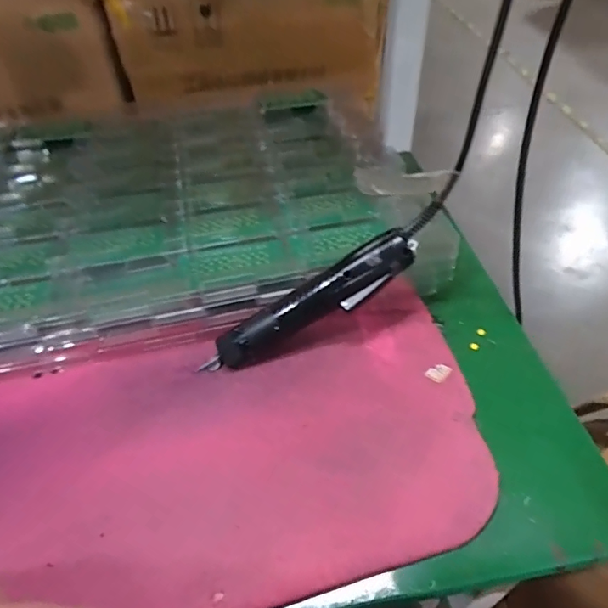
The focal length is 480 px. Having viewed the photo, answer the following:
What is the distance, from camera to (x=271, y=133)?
665mm

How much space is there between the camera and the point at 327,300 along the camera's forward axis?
0.431 metres

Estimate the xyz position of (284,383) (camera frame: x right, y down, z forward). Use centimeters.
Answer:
(-1.8, 7.2, 43.3)

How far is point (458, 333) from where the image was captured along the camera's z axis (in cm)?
47.1

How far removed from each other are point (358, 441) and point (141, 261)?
0.291m

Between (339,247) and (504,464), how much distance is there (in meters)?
0.257

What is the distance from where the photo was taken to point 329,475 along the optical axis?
1.233 ft

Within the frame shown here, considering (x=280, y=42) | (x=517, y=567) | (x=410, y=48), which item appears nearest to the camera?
(x=517, y=567)

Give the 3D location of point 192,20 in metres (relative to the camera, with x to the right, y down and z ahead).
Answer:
(-0.207, -0.524, 0.889)

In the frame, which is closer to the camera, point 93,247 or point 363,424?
point 363,424

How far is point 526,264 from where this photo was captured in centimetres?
216.3

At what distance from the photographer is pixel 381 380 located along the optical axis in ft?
1.414

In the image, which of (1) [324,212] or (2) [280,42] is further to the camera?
(2) [280,42]

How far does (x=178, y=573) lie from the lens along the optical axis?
332mm

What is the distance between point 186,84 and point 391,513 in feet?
3.017

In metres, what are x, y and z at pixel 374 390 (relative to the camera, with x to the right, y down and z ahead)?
(0.062, 0.077, 0.425)

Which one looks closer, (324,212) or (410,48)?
(324,212)

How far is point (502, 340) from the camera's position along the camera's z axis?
0.462 m

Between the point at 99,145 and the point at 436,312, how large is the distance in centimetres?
53.3

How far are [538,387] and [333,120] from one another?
1.531ft

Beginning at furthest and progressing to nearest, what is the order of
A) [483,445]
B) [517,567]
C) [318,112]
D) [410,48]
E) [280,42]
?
[280,42] → [318,112] → [410,48] → [483,445] → [517,567]

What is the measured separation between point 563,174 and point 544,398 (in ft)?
6.750

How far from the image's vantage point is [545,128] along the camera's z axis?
7.323ft
